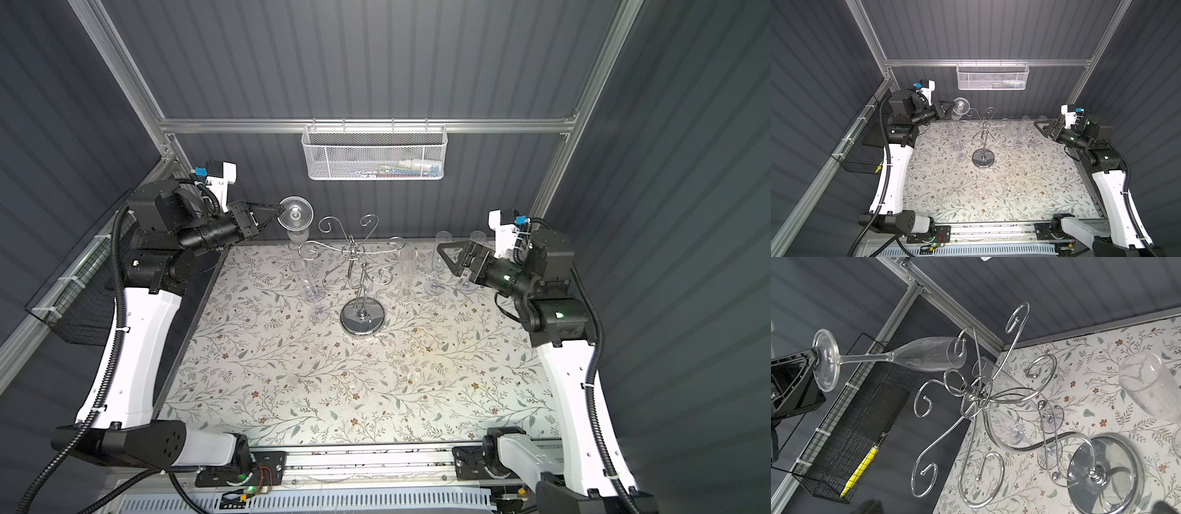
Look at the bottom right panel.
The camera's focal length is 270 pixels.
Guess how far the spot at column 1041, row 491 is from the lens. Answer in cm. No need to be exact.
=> 60 cm or so.
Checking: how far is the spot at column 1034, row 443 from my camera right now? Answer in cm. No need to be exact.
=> 67 cm, roughly.
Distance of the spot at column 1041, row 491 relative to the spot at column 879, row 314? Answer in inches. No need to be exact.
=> Roughly 26 in in a straight line.
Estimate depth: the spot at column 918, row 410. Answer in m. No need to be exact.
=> About 0.92 m.
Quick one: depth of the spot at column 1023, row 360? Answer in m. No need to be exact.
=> 0.89 m from the camera.
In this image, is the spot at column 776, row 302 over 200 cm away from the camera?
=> no
